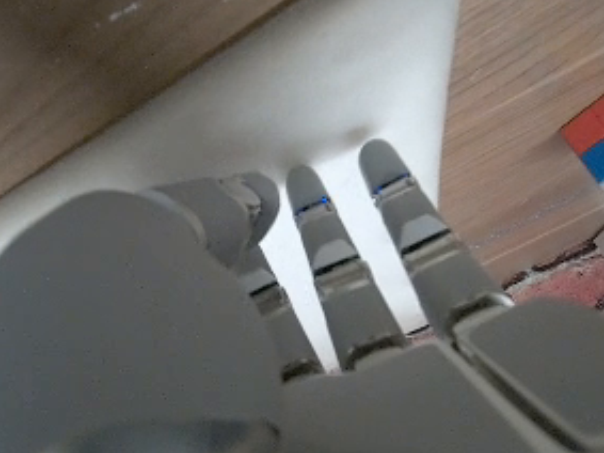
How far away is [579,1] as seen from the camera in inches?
8.34

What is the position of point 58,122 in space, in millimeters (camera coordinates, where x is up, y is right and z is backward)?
(28, -73, -134)

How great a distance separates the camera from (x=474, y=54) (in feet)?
0.68

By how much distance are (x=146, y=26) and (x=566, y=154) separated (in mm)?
323

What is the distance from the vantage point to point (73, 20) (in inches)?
4.42

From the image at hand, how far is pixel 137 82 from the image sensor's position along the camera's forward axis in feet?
0.45

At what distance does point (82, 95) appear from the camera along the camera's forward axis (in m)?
0.13

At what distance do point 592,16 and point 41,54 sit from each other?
21.7 cm

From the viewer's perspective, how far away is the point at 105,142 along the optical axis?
0.14 meters

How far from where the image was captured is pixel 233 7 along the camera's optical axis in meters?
0.13

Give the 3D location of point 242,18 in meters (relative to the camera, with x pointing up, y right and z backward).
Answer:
(0.053, -0.018, -0.136)

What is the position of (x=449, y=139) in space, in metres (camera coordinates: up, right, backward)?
(0.040, 0.073, -0.264)

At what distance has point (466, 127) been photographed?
260 mm

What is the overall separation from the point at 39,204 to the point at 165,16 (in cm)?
6.8

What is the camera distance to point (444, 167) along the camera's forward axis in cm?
29.1
